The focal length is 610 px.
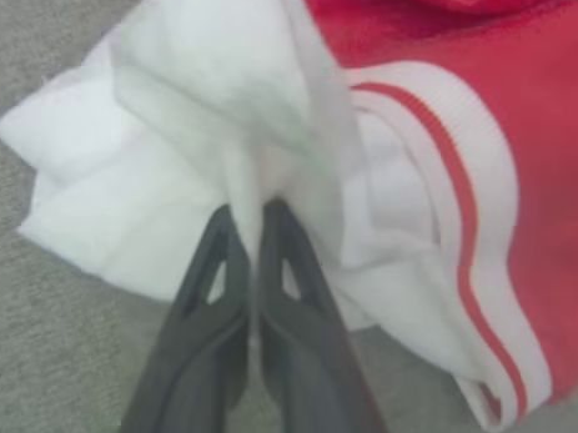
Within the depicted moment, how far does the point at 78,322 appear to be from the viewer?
0.14 metres

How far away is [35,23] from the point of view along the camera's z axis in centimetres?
16.0

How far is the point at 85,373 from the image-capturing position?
0.468ft

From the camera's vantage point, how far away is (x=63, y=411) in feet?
0.46

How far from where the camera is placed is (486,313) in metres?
0.13

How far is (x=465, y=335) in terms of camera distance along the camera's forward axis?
12.9cm

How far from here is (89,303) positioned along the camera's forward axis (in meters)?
0.14

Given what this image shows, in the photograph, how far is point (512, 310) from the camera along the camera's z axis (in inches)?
5.10

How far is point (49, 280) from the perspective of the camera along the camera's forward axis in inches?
5.71

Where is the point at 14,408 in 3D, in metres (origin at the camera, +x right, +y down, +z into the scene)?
(-0.062, 0.044, 0.139)
